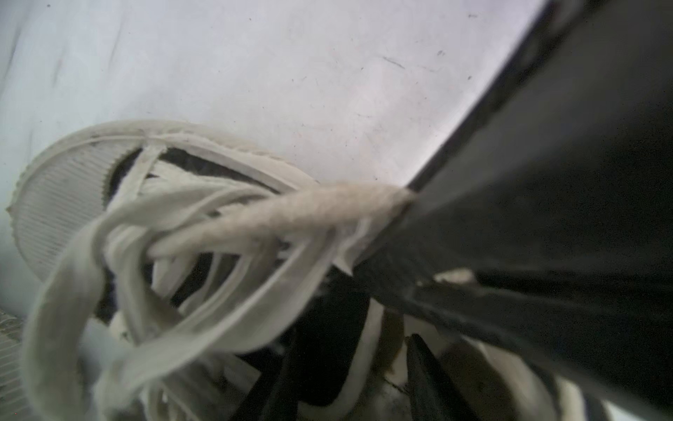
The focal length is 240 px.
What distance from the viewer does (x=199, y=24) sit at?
0.132 metres

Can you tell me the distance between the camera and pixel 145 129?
0.083 m

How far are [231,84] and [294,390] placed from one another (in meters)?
0.139

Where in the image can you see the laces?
(219, 225)

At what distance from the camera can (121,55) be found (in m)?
0.133

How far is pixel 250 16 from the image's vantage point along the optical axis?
0.130 m

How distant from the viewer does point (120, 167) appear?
0.284ft

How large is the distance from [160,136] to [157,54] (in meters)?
0.087

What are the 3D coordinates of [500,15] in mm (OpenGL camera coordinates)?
(81, 95, -123)

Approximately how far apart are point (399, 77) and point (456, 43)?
0.034 m

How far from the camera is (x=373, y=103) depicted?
0.408 feet

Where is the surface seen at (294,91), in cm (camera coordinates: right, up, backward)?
(-2.7, 6.0, -12.7)

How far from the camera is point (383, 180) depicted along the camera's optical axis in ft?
0.403

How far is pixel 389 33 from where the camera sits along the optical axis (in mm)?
125

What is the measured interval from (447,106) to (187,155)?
4.71 inches

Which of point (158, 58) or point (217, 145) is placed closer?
point (217, 145)

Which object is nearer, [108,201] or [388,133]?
[108,201]

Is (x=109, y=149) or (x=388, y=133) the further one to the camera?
(x=388, y=133)
